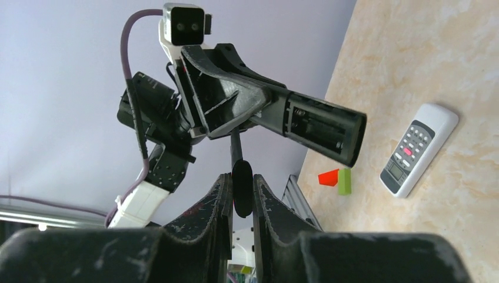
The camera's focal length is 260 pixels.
Before I do anything, I need to know how wide the white remote is. Use cm. Digits only. Answer: 4.8
Estimate depth: the white remote. Use cm. Digits only. Answer: 32.1
So how long's the white remote? Use cm. Digits only. Answer: 13.2
